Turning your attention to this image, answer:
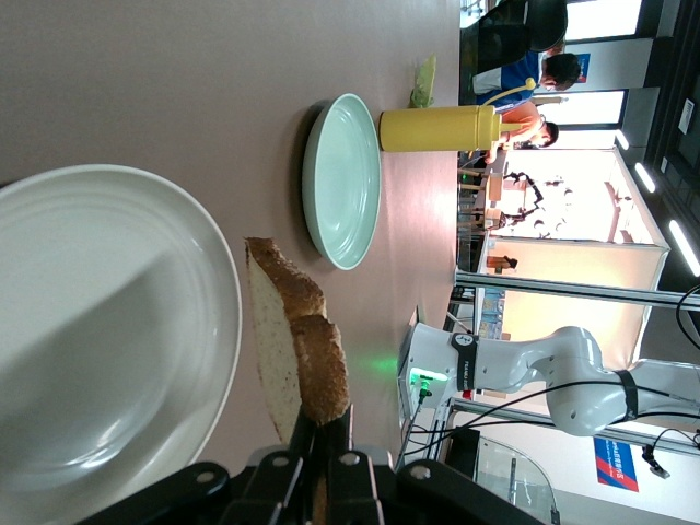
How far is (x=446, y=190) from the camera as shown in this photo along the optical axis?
4.277 feet

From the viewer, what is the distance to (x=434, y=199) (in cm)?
112.3

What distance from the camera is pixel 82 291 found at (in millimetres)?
212

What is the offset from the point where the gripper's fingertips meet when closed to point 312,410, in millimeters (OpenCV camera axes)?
(-3, -15, -25)

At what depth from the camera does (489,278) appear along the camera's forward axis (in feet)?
5.451

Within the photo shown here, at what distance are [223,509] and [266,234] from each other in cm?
29.8

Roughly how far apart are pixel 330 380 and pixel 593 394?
32.07 inches

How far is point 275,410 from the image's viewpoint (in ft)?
0.581

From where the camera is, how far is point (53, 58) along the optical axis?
20.3 centimetres

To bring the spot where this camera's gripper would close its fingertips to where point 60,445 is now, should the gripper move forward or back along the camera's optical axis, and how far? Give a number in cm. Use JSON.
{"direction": "forward", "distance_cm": 3.9}

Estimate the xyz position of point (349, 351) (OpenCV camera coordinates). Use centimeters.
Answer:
(-0.6, 12.1, 61.0)

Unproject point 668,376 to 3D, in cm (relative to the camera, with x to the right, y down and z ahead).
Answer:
(58.6, 20.4, 78.0)

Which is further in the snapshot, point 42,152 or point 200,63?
point 200,63

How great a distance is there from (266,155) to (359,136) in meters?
0.194

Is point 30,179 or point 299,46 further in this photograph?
point 299,46

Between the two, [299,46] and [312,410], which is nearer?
[312,410]

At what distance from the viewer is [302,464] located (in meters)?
0.121

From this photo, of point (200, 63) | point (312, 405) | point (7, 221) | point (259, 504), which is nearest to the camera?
point (259, 504)

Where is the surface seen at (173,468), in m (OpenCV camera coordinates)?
(-0.116, 0.130, 0.272)

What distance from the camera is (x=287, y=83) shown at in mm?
399

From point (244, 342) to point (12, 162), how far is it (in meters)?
0.218

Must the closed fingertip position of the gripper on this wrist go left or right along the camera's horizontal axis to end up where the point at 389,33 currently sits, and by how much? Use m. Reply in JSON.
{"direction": "right", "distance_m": 0.068}

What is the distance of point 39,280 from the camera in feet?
0.640

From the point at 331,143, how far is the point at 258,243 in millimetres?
320

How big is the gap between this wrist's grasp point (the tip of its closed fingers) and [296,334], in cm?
4.4

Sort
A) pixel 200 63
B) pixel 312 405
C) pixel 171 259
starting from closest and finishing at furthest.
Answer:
pixel 312 405
pixel 171 259
pixel 200 63

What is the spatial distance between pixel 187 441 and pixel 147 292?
0.109 m
